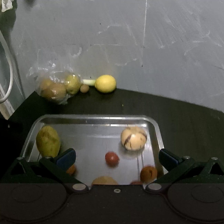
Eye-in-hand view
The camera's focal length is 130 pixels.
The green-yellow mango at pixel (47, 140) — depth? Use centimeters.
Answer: 21.0 cm
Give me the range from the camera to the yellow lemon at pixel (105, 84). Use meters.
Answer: 0.353 m
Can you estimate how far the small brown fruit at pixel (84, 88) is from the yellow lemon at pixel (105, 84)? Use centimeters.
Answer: 7.0 cm
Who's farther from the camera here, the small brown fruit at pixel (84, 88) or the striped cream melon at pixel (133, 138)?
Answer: The small brown fruit
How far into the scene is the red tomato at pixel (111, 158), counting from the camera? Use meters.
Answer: 0.222 m
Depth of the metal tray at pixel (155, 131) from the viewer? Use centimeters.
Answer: 27.0 cm
